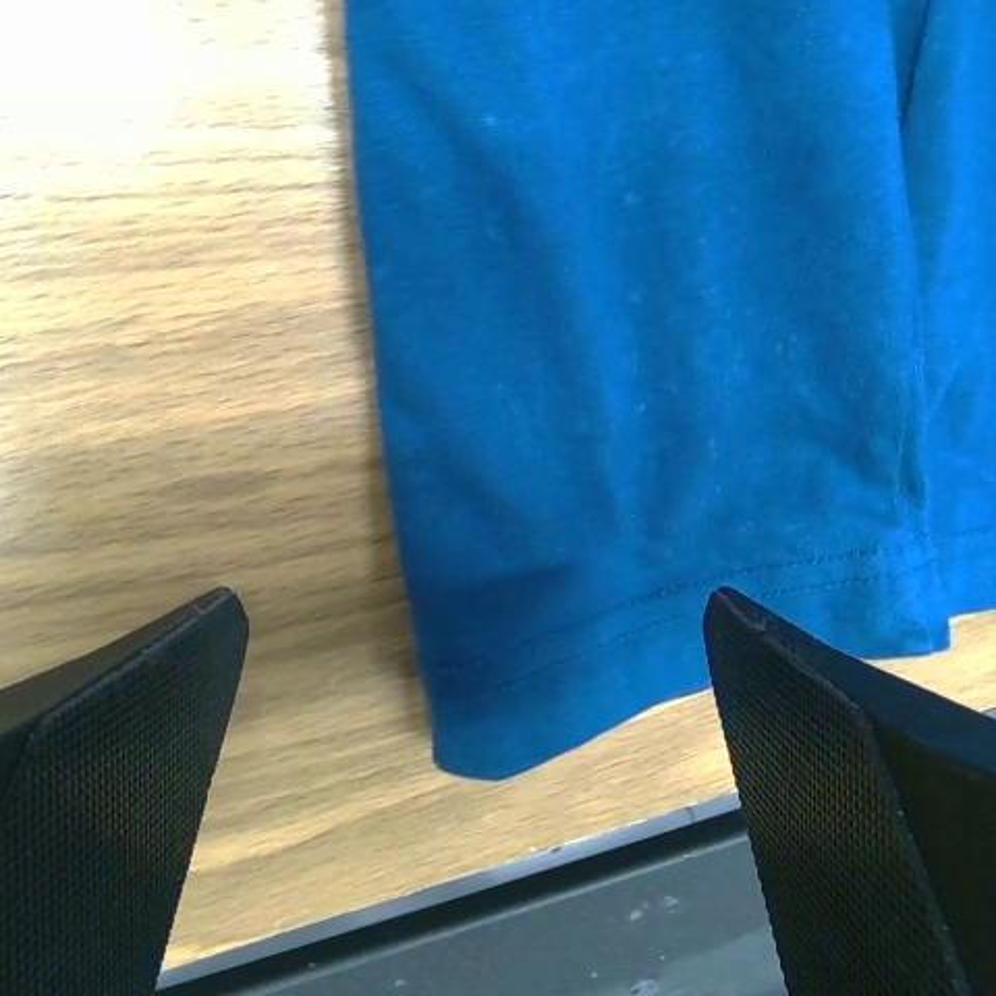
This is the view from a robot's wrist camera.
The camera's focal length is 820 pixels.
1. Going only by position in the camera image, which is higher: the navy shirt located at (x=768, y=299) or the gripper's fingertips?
the navy shirt located at (x=768, y=299)
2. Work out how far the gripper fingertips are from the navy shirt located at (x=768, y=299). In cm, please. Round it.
9
